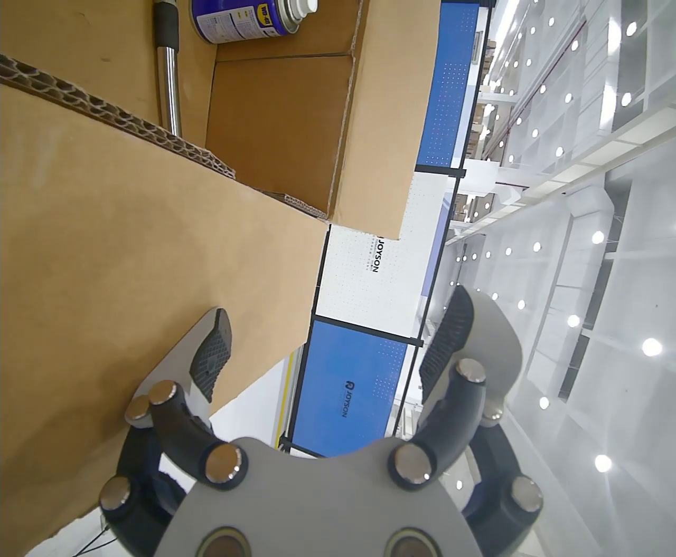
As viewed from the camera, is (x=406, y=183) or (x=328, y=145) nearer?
(x=328, y=145)

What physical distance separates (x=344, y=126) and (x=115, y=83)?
0.184 m

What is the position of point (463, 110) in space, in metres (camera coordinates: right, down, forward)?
(1.254, -1.555, 2.103)

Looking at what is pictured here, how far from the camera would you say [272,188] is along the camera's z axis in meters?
0.257

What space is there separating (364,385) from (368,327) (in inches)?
21.80

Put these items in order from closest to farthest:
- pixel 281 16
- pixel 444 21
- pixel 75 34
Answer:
pixel 75 34 → pixel 281 16 → pixel 444 21

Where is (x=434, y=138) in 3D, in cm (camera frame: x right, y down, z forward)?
(98.6, -128.7, 213.1)

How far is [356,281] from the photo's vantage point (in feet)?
7.966

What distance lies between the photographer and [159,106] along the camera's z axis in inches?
8.43

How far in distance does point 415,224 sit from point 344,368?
151.7cm

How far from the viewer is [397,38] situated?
248 mm

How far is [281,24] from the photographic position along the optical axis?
0.204 metres

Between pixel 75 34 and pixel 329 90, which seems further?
pixel 329 90

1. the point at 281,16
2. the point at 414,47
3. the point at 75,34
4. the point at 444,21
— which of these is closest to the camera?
the point at 75,34

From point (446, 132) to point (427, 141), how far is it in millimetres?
174

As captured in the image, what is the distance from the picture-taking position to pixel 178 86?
0.736 feet

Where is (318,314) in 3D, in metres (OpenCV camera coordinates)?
(-0.063, 0.317, 2.558)

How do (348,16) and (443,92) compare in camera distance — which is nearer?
(348,16)

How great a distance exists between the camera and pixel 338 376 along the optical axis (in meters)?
2.508

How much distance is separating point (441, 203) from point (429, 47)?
2124mm

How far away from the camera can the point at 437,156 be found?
2.143 meters

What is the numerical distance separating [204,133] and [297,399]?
2746mm

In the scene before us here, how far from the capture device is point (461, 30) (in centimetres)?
196.3
